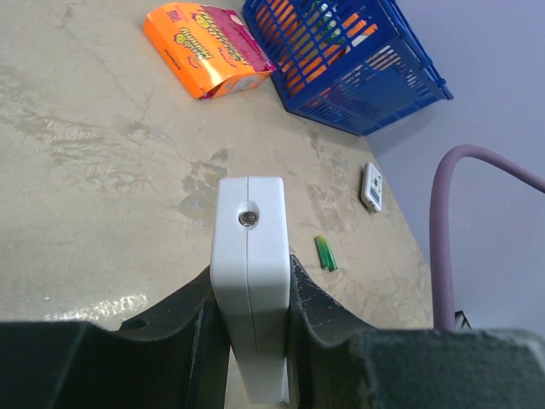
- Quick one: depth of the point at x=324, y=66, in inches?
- 20.0 in
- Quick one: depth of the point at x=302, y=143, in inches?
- 21.3 in
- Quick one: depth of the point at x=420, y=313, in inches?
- 23.3 in
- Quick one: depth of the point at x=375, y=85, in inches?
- 21.8 in
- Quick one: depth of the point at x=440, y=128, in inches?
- 29.8 in
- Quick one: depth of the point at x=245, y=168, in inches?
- 15.5 in
